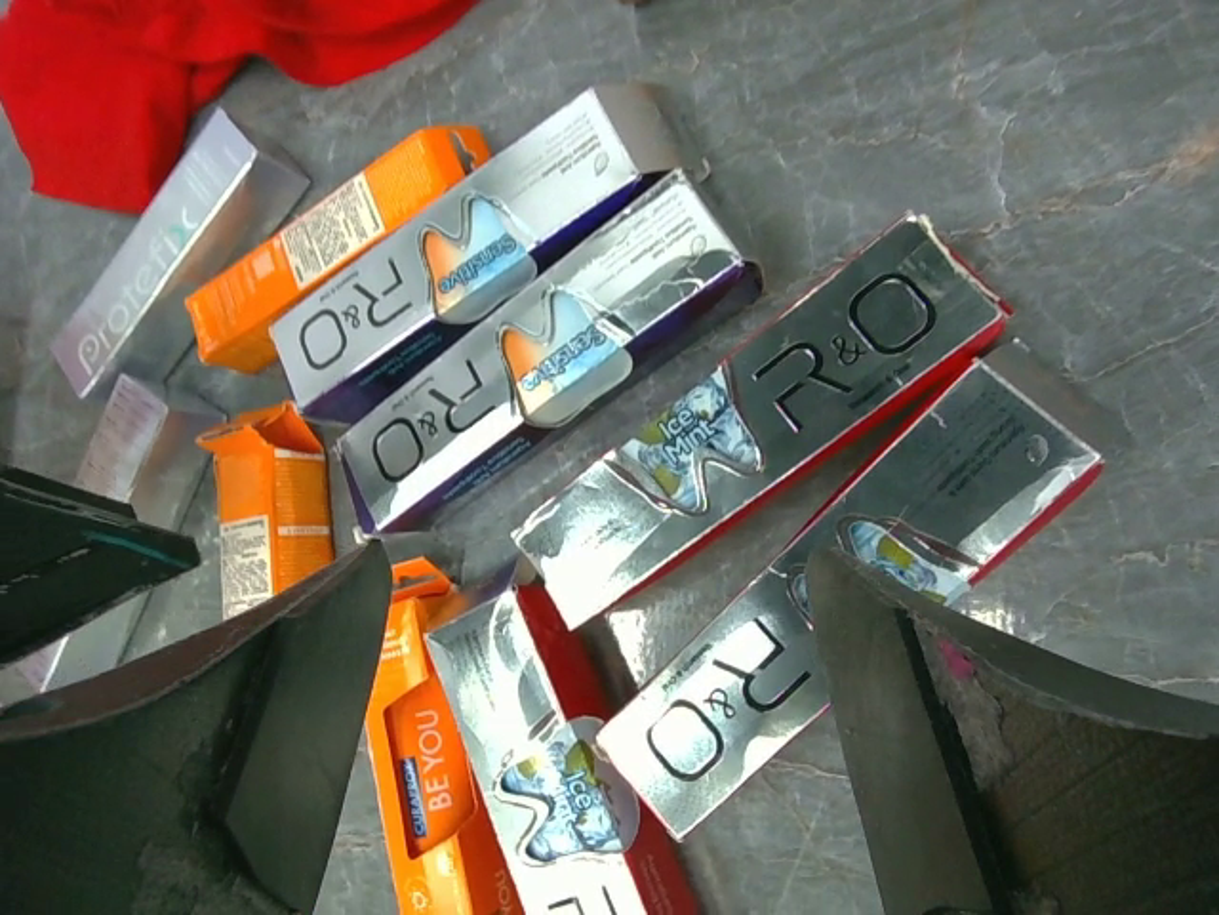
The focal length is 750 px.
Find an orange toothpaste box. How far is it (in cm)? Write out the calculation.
Position in the image: (235, 305)
Endpoints: (198, 352), (485, 144)
Apparent span = √((485 − 198)² + (352 − 144)²) = 354 px
True span ≈ 17.9 cm
Distance from the camera = focal length × true span ÷ apparent span = 750 × 17.9 ÷ 354 = 37.9 cm
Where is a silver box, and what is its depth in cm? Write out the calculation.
Position in the image: (987, 462)
Endpoints: (627, 778), (1070, 390)
Apparent span = √((1070 − 627)² + (778 − 390)²) = 589 px
True span ≈ 19.9 cm
Distance from the camera = focal length × true span ÷ apparent span = 750 × 19.9 ÷ 589 = 25.3 cm
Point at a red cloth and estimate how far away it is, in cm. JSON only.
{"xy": [107, 81], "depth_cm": 42.6}
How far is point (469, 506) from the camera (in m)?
0.346
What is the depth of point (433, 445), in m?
0.308
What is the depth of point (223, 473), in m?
0.365
